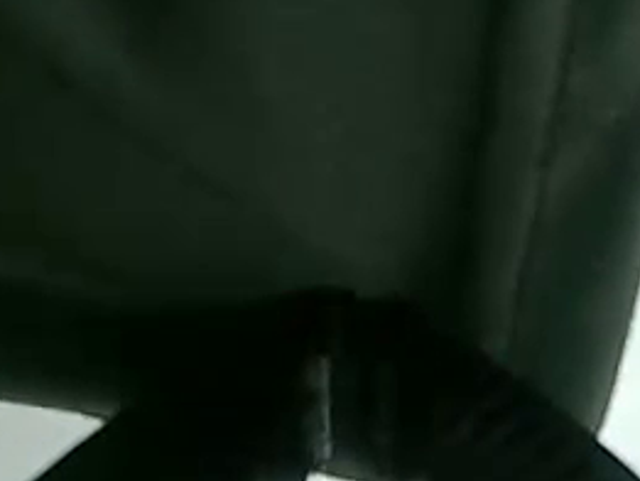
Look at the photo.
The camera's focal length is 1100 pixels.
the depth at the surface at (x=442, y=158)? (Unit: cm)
Depth: 11.8 centimetres.
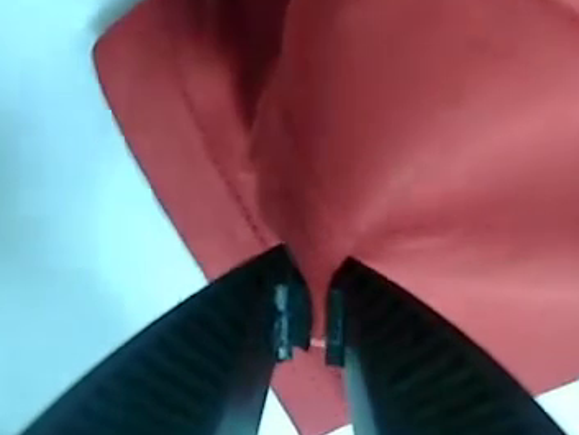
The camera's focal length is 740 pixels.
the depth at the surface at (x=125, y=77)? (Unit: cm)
Depth: 15.7 centimetres.
